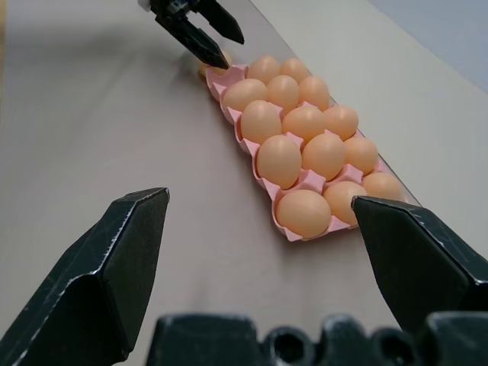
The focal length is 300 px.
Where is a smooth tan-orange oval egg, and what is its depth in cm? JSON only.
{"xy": [302, 211], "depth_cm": 22.7}
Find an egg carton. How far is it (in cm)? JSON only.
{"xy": [309, 181], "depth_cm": 25.9}
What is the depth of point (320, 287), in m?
0.226
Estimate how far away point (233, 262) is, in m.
0.225
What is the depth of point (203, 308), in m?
0.198
